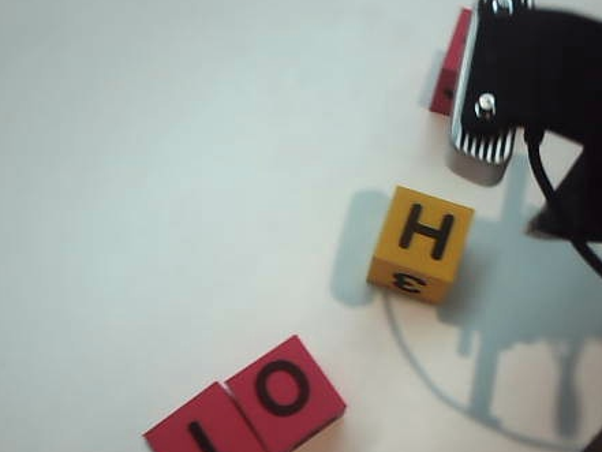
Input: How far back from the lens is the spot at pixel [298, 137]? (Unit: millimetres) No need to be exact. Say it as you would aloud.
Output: four hundred seventy millimetres
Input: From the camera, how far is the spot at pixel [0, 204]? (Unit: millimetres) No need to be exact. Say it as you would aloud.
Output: four hundred fifty-seven millimetres
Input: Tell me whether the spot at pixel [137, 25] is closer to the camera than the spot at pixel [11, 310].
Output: no
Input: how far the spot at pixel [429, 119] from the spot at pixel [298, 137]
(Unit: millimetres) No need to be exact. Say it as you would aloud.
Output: ninety-nine millimetres
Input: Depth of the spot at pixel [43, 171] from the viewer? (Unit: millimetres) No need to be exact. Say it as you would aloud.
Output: four hundred sixty-seven millimetres
